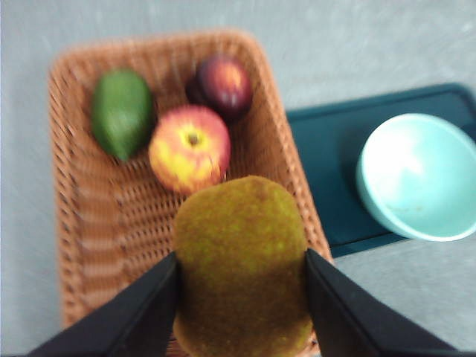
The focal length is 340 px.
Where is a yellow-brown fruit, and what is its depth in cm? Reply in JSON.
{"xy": [241, 260], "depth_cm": 10.9}
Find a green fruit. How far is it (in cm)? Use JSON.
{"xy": [121, 111], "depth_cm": 28.5}
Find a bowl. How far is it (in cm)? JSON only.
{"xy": [420, 175], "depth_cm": 36.0}
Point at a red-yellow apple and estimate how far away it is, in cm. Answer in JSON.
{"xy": [190, 146], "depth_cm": 26.8}
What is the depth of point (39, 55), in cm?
36.8
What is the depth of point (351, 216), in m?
0.346
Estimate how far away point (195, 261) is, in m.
0.112
